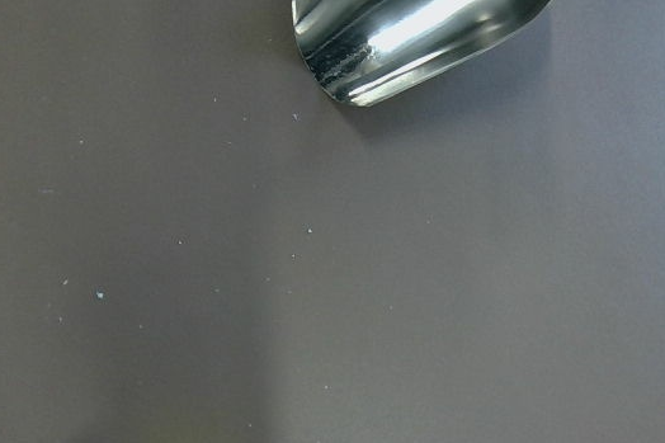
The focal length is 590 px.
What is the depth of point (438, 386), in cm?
32.5
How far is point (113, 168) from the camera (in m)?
0.316
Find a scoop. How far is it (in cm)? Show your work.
Position in the image: (391, 12)
Opposite edges: (293, 22), (526, 22)
Apparent size = 526 - 293 = 233 px
Actual size ≈ 11.8 cm
Depth = focal length · actual size / apparent size = 590 · 11.8 / 233 = 29.9 cm
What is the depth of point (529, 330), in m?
0.326
